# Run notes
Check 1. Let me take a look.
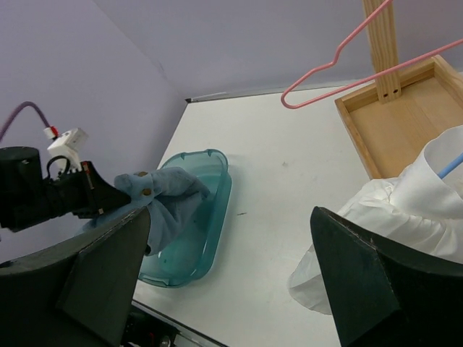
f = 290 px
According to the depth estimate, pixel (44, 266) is 7.1 cm from the camera.
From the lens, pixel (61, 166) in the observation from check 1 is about 46.2 cm away.
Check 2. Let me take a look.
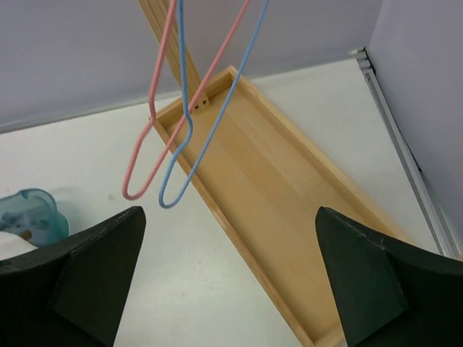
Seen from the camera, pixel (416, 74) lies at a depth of 53.1 cm.
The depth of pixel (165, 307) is 52.0 cm.
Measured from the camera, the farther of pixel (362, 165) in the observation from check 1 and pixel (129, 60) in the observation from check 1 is pixel (129, 60) in the observation from check 1.
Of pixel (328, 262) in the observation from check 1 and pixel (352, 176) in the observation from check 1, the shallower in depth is pixel (328, 262) in the observation from check 1.
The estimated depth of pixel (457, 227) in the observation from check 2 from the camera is 50.1 cm.
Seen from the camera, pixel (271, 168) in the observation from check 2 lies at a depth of 59.6 cm.
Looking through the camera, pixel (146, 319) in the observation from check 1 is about 69.0 cm away.
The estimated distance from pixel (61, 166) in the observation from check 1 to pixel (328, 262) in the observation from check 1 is 47.0 cm.
